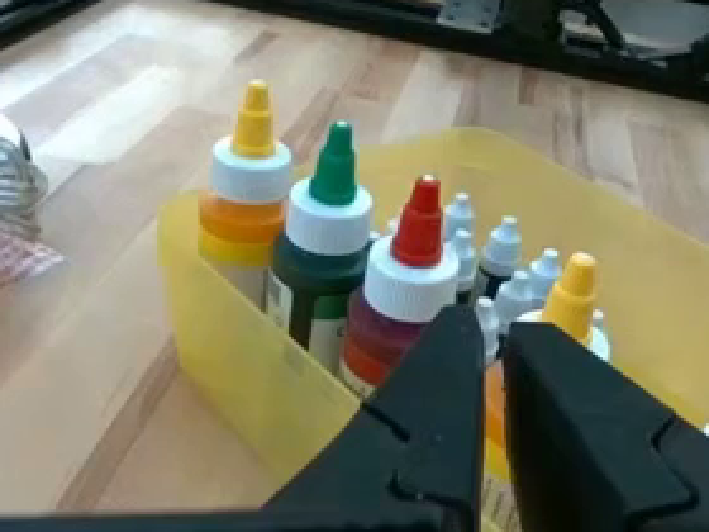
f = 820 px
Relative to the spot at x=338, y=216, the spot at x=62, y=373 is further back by 96 millimeters.
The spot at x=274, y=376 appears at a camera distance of 295 millimeters.
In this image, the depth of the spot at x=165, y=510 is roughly 314 millimeters.
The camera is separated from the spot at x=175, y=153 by 573 millimeters.
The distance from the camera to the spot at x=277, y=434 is 312 millimeters.
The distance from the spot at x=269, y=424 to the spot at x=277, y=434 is 6 millimeters.
